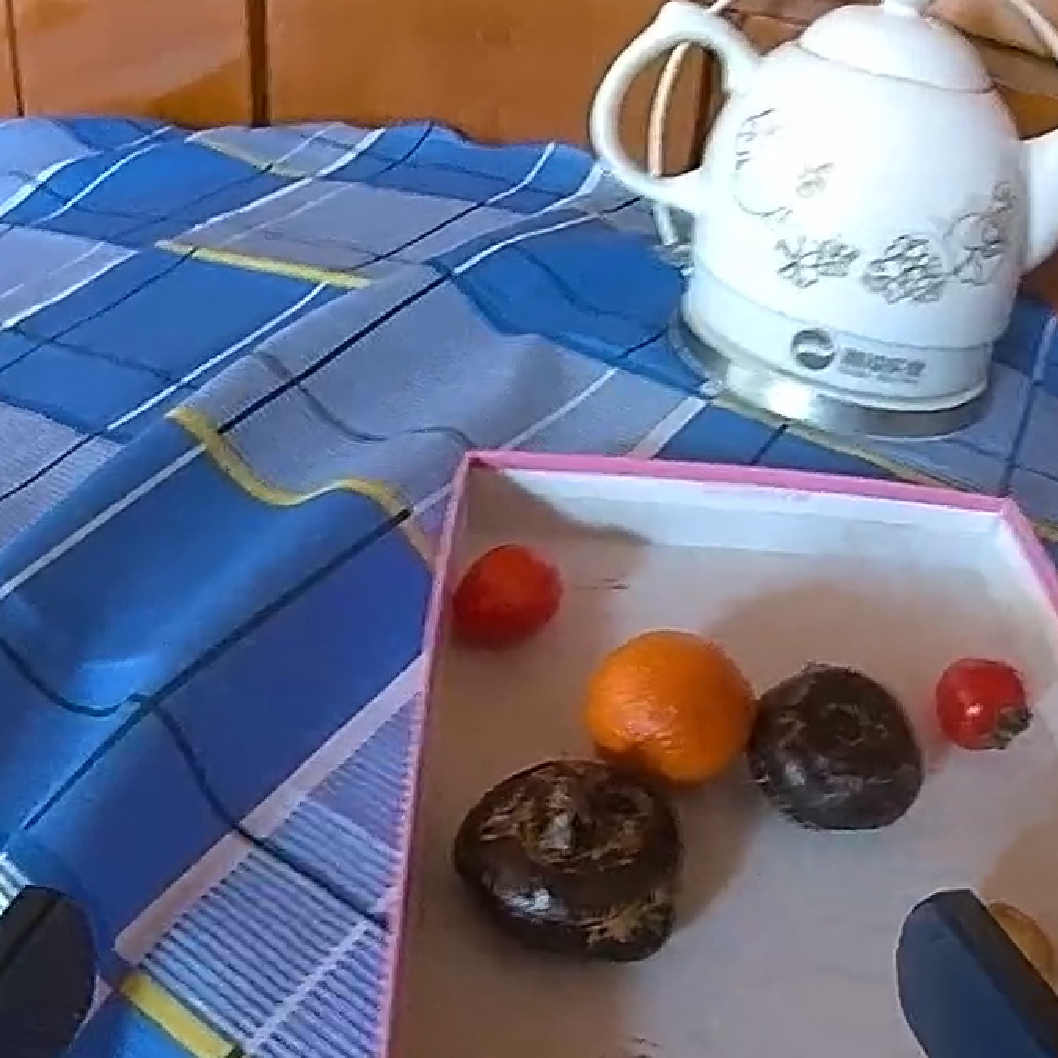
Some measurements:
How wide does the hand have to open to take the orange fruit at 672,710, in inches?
Around 1.5 in
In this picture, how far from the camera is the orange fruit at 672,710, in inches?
Around 8.5 in
